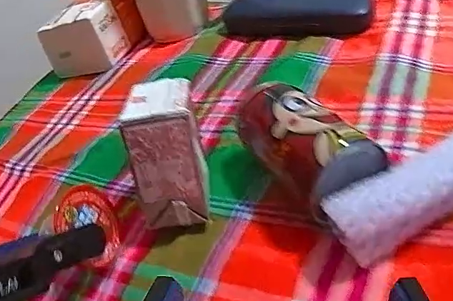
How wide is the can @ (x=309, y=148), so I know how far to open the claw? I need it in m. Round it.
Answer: 0.05 meters.
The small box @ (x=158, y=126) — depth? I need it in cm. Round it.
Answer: 21 centimeters.
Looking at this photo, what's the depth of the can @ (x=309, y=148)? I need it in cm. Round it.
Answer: 21 centimeters.
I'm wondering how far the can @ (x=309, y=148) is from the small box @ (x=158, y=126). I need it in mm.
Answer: 76 millimeters.
